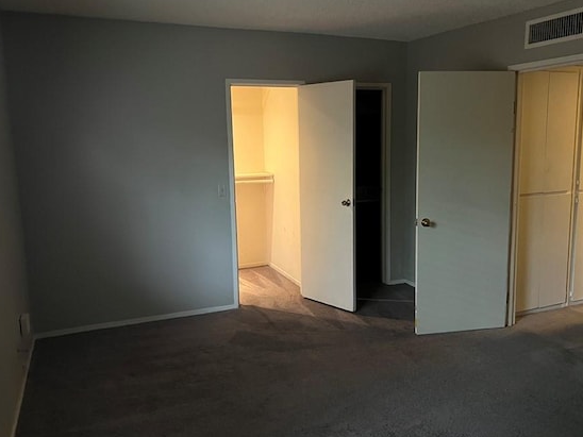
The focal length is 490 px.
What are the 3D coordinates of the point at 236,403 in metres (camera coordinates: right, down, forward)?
(-0.31, 1.06, 2.84)

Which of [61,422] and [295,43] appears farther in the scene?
[295,43]

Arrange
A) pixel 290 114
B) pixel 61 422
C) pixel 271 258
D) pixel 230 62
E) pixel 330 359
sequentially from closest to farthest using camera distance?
pixel 61 422
pixel 330 359
pixel 230 62
pixel 290 114
pixel 271 258

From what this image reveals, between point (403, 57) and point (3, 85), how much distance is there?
133 inches

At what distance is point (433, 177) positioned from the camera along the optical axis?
363 centimetres

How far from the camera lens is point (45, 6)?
10.9ft

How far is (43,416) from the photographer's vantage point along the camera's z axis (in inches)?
108

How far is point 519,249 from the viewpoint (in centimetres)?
400

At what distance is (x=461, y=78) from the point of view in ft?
11.5

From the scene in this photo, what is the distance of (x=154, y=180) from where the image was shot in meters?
3.99

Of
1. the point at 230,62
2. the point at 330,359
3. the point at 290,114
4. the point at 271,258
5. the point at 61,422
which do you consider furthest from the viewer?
the point at 271,258

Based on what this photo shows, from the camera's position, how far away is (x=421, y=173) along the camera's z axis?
143 inches

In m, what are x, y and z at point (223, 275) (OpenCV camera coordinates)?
(-0.59, 0.50, 4.34)

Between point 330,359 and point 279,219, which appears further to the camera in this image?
point 279,219

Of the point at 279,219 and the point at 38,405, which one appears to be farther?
the point at 279,219

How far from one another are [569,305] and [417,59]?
2.64m

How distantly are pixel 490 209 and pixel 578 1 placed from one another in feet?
4.92

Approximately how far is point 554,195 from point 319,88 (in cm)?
217

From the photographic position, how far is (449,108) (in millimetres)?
3549

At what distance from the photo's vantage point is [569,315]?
406 cm

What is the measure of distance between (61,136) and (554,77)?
385cm

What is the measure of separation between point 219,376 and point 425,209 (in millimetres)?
1891

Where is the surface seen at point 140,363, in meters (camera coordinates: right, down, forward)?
(-1.02, 0.98, 3.38)
